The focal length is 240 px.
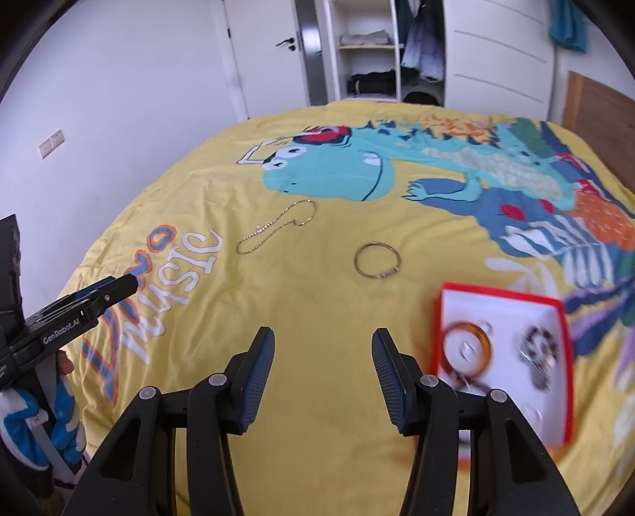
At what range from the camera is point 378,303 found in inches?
12.35

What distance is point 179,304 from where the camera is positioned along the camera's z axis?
1.112 ft

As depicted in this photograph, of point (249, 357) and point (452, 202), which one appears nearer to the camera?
point (249, 357)

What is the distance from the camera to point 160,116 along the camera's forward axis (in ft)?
4.007

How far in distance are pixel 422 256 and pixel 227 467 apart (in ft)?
1.188

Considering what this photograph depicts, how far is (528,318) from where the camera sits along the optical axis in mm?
253

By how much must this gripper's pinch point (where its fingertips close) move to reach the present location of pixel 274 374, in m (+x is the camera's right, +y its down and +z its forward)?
(-0.058, 0.084, 0.135)

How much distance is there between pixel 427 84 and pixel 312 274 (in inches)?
73.85

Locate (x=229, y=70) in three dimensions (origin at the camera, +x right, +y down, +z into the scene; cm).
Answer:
(-87.5, -188.2, 159.7)

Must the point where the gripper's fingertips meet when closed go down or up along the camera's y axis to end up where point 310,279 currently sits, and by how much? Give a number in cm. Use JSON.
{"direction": "up", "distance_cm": 2.4}

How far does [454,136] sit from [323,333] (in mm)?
778

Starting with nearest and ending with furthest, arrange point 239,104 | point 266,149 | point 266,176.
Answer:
1. point 266,176
2. point 266,149
3. point 239,104

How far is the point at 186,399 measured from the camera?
0.067 m

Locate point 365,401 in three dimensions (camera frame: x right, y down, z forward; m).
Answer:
(0.046, 0.140, 0.234)

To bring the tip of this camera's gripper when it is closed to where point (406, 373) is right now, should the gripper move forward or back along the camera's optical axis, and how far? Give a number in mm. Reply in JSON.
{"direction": "back", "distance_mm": 48}

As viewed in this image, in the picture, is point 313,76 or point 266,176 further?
point 313,76

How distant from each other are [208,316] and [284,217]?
228 millimetres

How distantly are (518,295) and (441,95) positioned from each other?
160.2cm

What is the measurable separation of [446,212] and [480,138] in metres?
0.527

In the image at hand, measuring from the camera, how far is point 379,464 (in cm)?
18.5

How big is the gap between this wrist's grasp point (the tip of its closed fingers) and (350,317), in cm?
18.2

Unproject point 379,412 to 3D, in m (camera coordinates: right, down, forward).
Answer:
(0.060, 0.150, 0.223)

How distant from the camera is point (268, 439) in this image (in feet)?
0.697

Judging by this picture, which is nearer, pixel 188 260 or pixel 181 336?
pixel 181 336

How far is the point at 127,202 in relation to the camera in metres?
1.213

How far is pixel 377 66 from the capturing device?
1.232 metres

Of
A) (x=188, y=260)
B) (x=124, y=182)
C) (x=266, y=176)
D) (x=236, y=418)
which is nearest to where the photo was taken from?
(x=236, y=418)
